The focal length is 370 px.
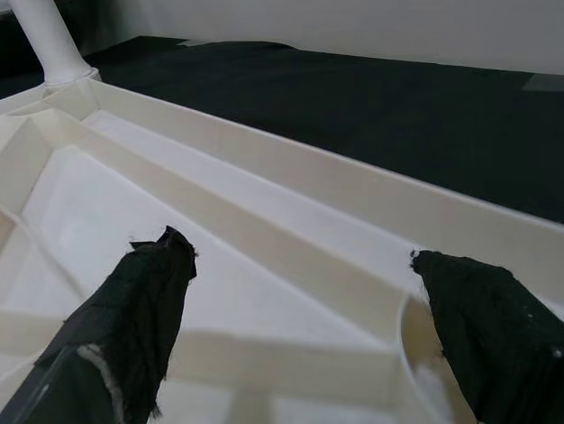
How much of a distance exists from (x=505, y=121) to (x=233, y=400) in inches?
10.91

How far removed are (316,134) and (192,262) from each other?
0.214m

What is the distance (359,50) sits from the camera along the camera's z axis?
437mm

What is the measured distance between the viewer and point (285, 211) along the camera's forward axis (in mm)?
193

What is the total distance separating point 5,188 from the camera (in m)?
0.246

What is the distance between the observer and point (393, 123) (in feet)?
0.975

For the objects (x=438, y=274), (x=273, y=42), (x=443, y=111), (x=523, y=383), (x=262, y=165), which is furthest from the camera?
(x=273, y=42)

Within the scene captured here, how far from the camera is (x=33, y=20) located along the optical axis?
37.9cm

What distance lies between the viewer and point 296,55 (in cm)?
47.0

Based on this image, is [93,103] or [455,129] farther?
[93,103]

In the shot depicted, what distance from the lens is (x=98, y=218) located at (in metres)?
0.229

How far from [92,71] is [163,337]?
423 millimetres

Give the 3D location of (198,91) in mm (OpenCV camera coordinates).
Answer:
(-95, -137, 418)

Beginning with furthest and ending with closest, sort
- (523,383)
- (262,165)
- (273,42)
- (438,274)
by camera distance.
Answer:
1. (273,42)
2. (262,165)
3. (438,274)
4. (523,383)

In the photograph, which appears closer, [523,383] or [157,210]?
[523,383]

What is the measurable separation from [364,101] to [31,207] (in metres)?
0.281

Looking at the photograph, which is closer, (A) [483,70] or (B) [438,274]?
(B) [438,274]

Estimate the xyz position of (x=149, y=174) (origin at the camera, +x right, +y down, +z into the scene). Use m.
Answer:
(-0.087, -0.024, 0.240)

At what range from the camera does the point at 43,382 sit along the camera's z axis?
53 mm

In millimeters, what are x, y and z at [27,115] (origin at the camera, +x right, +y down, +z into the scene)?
(-212, -81, 306)

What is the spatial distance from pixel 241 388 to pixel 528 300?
91 mm

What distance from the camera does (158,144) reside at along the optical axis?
0.941 ft

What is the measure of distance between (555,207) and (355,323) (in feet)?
0.464
